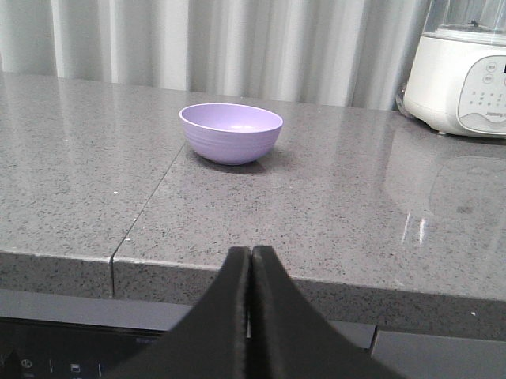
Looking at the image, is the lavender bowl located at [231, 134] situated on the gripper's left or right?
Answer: Relative to my fingers, the lavender bowl located at [231, 134] is on my left.
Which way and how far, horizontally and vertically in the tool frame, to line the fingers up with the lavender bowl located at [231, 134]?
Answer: The alignment correction needed for the lavender bowl located at [231, 134] in gripper coordinates is 2.1 centimeters to the left and 4.5 centimeters down.
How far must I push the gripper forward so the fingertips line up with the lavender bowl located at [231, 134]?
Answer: Depth-wise, along the approach, the lavender bowl located at [231, 134] lies in front of the fingers by 34.0 centimeters.
